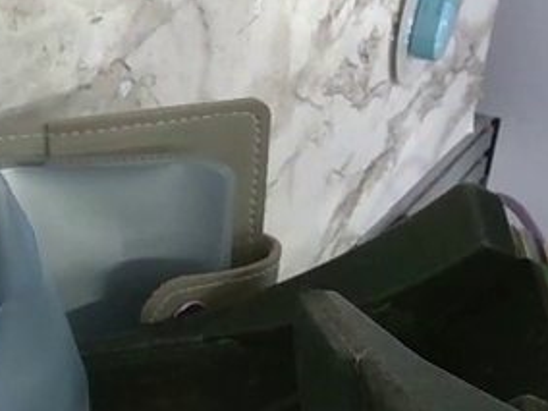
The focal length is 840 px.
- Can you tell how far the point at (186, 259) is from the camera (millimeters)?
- 209mm.
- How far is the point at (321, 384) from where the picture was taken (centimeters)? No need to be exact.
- 13cm.
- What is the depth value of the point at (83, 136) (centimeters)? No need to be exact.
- 20cm.
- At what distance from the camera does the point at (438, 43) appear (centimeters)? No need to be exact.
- 48cm.
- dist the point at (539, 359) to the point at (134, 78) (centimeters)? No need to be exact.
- 14cm.
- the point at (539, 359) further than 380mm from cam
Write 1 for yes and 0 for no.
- 0
